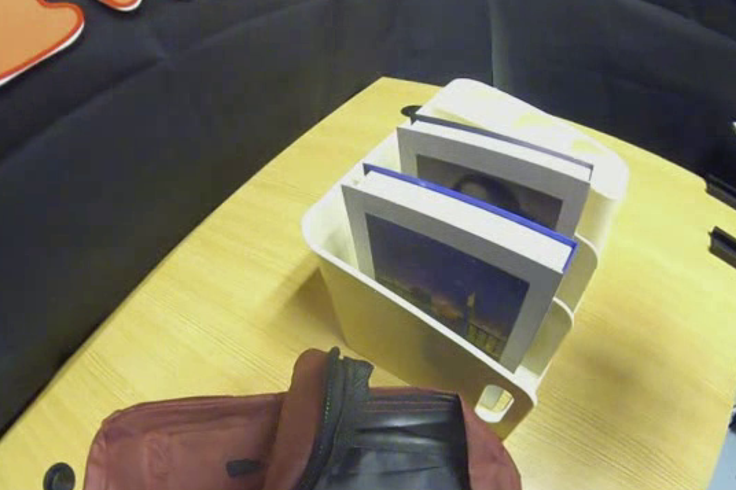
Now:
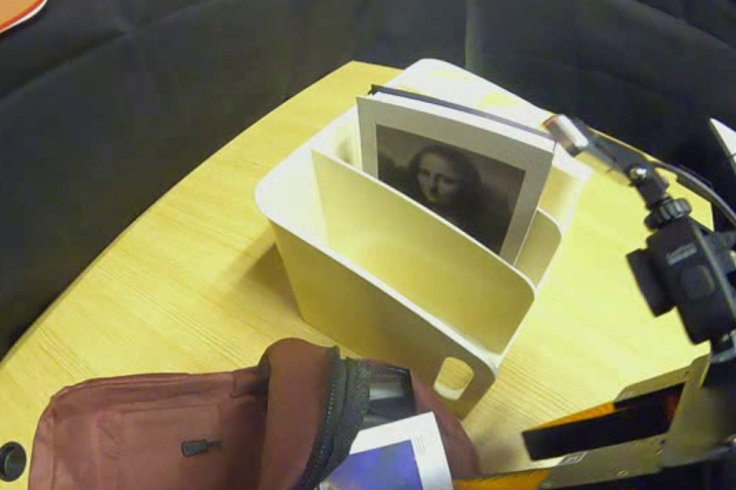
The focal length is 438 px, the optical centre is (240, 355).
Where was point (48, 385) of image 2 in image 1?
[98, 408]
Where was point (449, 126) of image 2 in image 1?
[487, 156]
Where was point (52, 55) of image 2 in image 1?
[93, 87]
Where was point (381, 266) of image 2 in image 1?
hidden
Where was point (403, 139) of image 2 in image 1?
[443, 168]
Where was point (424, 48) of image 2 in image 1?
[453, 62]
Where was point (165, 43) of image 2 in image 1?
[202, 70]
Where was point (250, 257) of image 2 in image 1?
[293, 282]
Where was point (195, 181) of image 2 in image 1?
[236, 205]
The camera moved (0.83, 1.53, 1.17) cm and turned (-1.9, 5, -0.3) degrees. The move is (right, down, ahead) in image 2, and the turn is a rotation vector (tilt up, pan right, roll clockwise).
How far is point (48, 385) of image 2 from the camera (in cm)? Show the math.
Match in image 1: (98, 408)
Lens distortion: too large to triangulate
Depth ≈ 48.8 cm
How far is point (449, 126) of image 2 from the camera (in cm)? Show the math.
Match in image 1: (487, 156)
Lens distortion: too large to triangulate
Depth ≈ 25.5 cm
